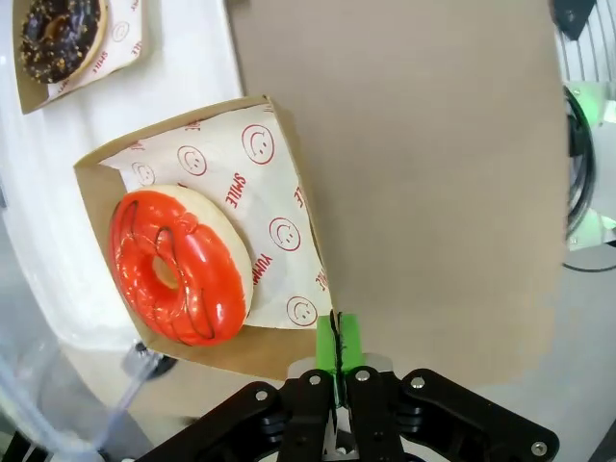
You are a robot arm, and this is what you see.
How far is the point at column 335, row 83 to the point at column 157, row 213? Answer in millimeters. 157 millimeters
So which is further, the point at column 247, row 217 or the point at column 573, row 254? The point at column 573, row 254
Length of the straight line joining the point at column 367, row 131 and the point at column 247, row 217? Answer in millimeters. 127 millimeters
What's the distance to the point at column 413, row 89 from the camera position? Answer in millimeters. 233 millimeters
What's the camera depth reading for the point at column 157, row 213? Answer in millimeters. 156 millimeters
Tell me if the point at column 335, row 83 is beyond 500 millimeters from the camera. No
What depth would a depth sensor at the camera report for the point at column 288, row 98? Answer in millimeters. 242 millimeters
